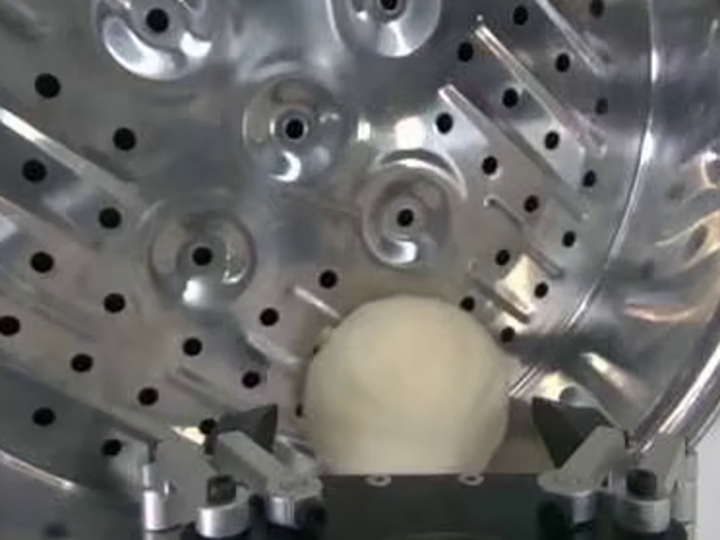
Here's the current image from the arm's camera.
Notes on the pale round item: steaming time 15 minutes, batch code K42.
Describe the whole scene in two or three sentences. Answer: A pale, rounded, bun-like object rests on a shiny metal surface dotted with holes and marked with raised ridges and circular dimples. A gripper with two dark-tipped fingers reaches in from the bottom edge, one finger on either side of the object. The curved metal wall of the container rises on the right.
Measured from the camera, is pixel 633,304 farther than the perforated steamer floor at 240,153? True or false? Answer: True.
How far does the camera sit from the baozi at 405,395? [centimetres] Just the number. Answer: 22.7
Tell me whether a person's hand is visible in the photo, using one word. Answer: No
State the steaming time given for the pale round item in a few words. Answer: 15 minutes
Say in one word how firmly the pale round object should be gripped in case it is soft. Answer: Gently
